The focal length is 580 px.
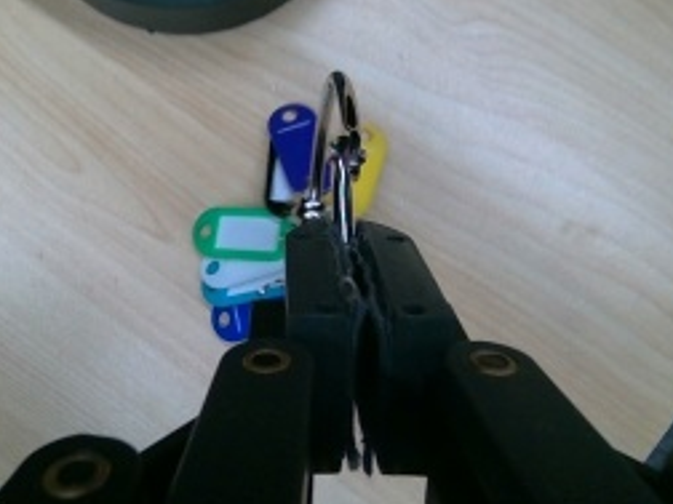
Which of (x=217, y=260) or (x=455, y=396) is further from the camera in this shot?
(x=217, y=260)

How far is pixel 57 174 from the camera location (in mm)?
243

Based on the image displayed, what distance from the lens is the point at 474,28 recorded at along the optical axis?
0.26 m

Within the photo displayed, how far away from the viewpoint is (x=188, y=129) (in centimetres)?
24.8

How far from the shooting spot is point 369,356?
0.287 feet

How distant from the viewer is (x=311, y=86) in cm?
25.3

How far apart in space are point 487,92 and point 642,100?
0.07 m

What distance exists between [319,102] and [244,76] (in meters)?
0.04

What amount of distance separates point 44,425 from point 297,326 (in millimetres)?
211

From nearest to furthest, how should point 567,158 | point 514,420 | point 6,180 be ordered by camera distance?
point 514,420, point 6,180, point 567,158

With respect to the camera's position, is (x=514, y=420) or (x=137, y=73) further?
(x=137, y=73)

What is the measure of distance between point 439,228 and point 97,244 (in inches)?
5.87

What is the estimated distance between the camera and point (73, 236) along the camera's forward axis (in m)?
0.24

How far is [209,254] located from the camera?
0.24m

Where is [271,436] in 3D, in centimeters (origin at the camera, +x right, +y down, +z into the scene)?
(-0.7, 1.9, 6.1)

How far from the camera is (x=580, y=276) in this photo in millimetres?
263

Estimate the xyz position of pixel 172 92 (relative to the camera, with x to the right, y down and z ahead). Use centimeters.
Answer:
(-7.2, -7.0, 24.8)

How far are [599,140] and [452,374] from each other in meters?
0.23

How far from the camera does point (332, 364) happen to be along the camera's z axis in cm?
8.3

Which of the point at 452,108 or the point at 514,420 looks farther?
the point at 452,108

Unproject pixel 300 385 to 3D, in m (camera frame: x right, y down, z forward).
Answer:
(-0.004, 0.016, 0.070)

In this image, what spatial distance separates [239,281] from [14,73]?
13.4cm

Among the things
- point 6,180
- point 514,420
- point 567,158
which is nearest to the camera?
point 514,420
